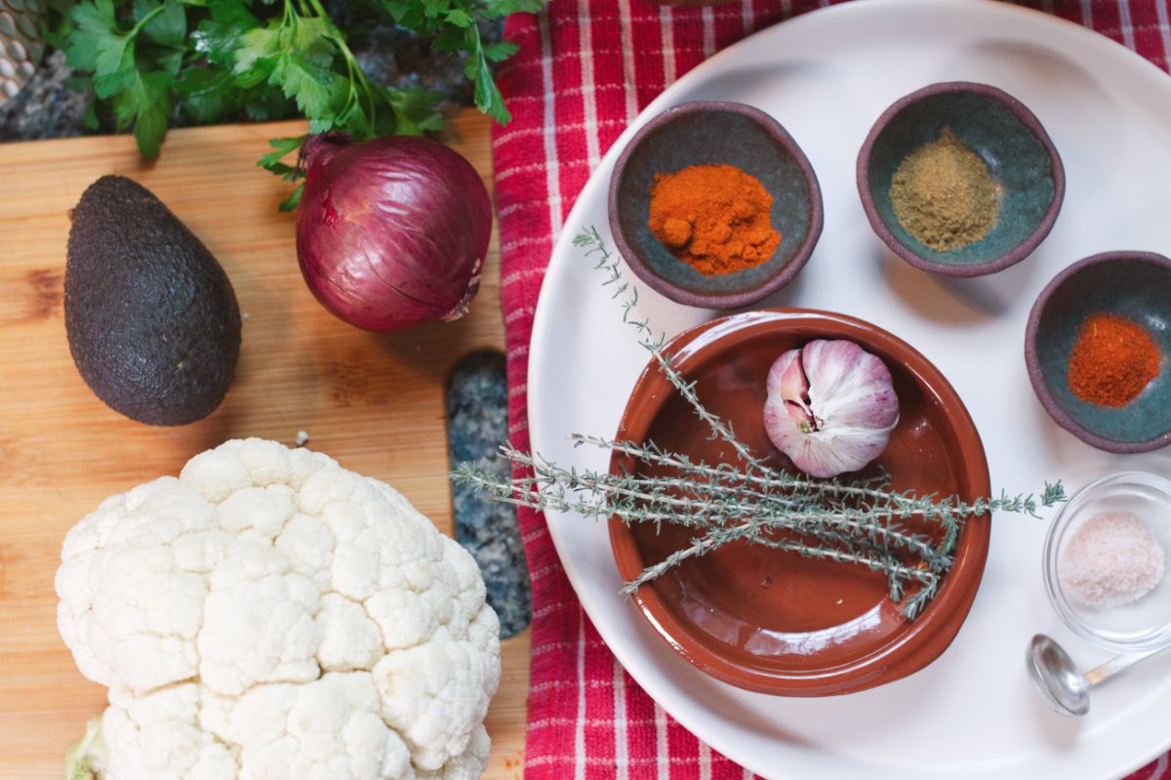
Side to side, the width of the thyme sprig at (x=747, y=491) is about 3.0cm.
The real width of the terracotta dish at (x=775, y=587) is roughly 14.4cm.
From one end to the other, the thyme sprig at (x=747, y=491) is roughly 22.0cm.
